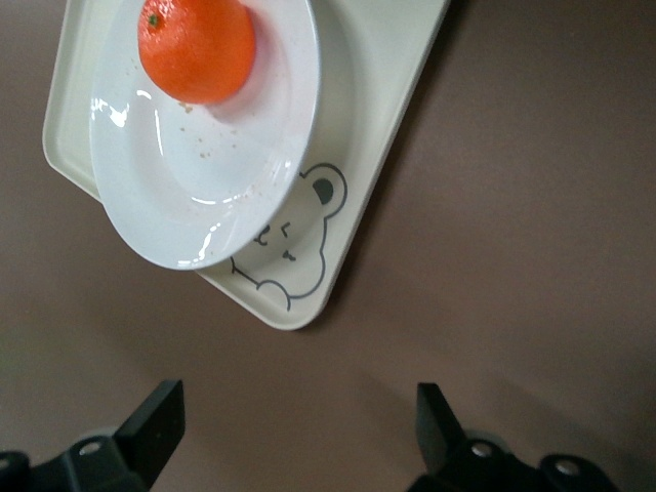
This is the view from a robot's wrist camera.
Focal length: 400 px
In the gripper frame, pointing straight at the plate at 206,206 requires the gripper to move up.
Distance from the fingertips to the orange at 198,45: 0.205 m.
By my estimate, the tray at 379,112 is 0.233 m from the camera.
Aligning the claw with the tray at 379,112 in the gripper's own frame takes 0.040 m to the right and 0.131 m up.
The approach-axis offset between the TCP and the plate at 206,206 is 0.142 m.
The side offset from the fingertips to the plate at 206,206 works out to 0.080 m to the left.
